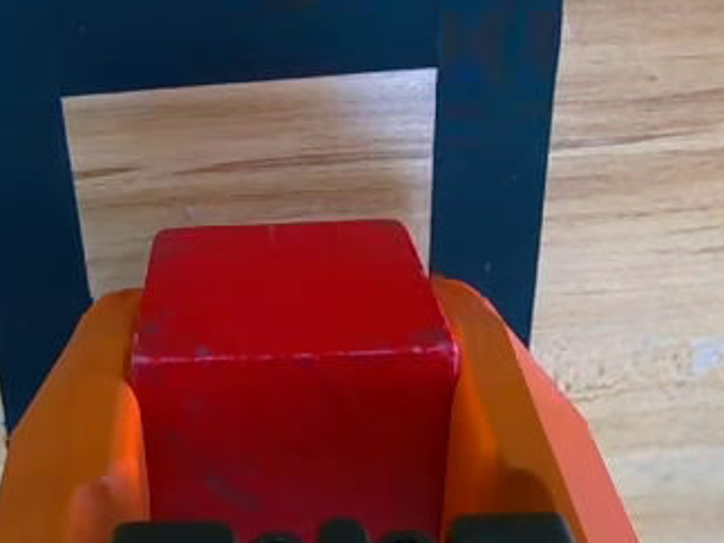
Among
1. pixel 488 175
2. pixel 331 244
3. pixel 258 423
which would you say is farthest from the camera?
pixel 488 175

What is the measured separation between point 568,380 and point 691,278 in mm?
29

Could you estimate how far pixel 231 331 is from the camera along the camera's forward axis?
4.44 inches

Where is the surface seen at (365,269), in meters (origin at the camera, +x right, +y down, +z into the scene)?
(0.000, 0.000, 0.129)

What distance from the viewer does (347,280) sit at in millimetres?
126

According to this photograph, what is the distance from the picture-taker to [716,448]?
191 millimetres

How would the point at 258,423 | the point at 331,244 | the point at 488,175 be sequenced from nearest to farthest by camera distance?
the point at 258,423, the point at 331,244, the point at 488,175

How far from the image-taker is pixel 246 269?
0.128m

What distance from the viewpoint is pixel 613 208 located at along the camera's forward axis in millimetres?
164

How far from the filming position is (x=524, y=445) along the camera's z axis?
101 mm

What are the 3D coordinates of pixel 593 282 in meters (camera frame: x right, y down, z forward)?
(0.042, 0.002, 0.170)

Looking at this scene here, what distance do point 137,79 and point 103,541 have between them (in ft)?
0.263

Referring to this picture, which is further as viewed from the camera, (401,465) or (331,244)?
(331,244)

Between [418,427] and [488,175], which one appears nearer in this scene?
[418,427]

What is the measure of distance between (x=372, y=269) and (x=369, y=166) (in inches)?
1.21

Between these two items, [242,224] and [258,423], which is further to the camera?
[242,224]

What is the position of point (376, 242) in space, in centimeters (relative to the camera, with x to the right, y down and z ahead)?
(0.2, -0.4, 13.7)

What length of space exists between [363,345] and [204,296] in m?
0.025

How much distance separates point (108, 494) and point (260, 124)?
0.075 meters

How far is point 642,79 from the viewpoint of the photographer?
0.155m

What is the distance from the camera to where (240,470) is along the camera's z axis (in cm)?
11.3

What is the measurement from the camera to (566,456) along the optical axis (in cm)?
10.1
